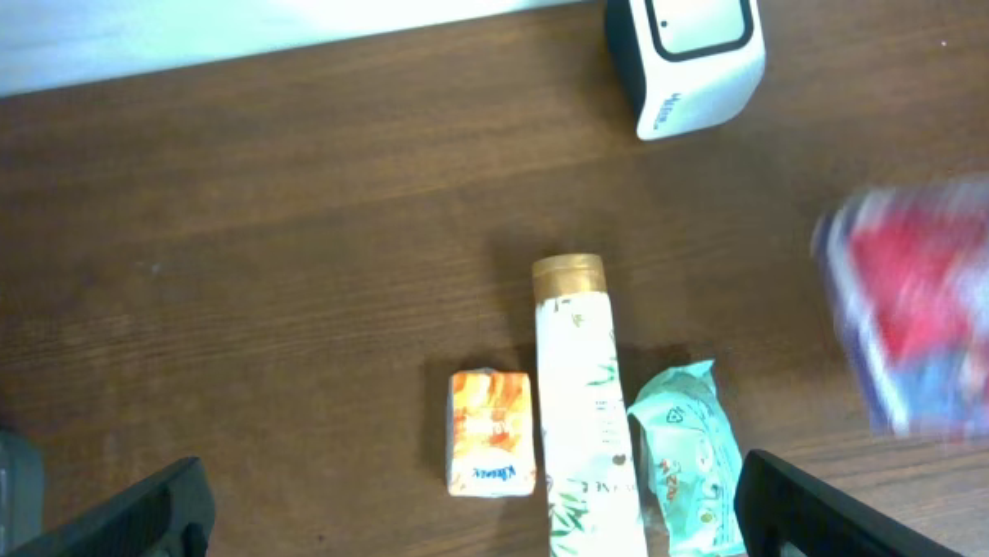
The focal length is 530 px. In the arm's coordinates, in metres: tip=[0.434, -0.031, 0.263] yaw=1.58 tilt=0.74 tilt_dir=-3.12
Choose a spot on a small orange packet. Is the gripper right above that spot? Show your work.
Small orange packet: pixel (493, 469)
Spot straight below the gripper: (476, 463)
Offset right in the image ≈ 0.010 m
Offset up in the image ≈ -0.003 m
Image right, in the arm's axes = (cos(yaw), sin(yaw)) = (cos(1.58), sin(1.58)) = (-0.009, 1.000)
Image up, in the arm's axes = (-sin(yaw), cos(yaw)) = (-1.000, -0.009)
Move = offset right × image right + offset up × image up = 0.010 × (-0.009, 1.000) + (-0.003) × (-1.000, -0.009) = (0.003, 0.010) m
Target = tip + move = (0.434, -0.031) + (0.003, 0.010) = (0.437, -0.021) m
Distance to move = √(0.003² + 0.010²) = 0.010 m
Lined up (within 0.02 m)? 0.010 < 0.02, so yes
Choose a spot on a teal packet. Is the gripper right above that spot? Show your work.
Teal packet: pixel (690, 466)
Spot straight below the gripper: (476, 463)
Offset right in the image ≈ 0.126 m
Offset up in the image ≈ 0.000 m
Image right, in the arm's axes = (cos(yaw), sin(yaw)) = (cos(1.58), sin(1.58)) = (-0.009, 1.000)
Image up, in the arm's axes = (-sin(yaw), cos(yaw)) = (-1.000, -0.009)
Move = offset right × image right + offset up × image up = 0.126 × (-0.009, 1.000) + 0.000 × (-1.000, -0.009) = (-0.001, 0.126) m
Target = tip + move = (0.434, -0.031) + (-0.001, 0.126) = (0.433, 0.095) m
Distance to move = √((-0.001)² + 0.126²) = 0.126 m
Lined up (within 0.02 m)? 0.126 ≥ 0.02, so no
